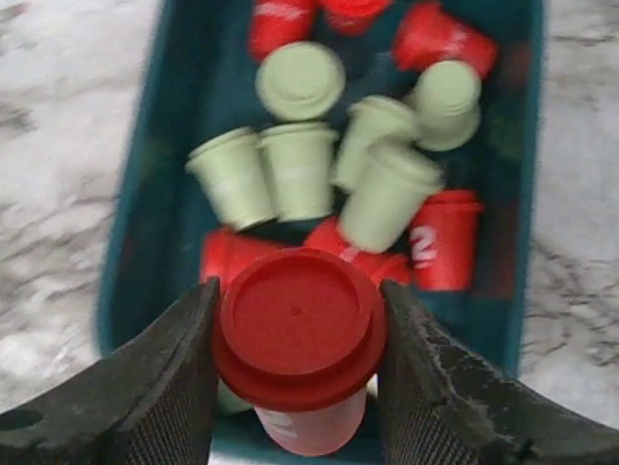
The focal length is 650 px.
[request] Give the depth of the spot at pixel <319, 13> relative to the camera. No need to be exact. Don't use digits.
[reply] Thirty-four centimetres.
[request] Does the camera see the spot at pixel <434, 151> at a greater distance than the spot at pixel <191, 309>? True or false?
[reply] True.
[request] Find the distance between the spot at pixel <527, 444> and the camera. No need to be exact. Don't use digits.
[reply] Six centimetres.
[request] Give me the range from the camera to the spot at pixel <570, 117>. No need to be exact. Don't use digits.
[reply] Thirty-three centimetres.
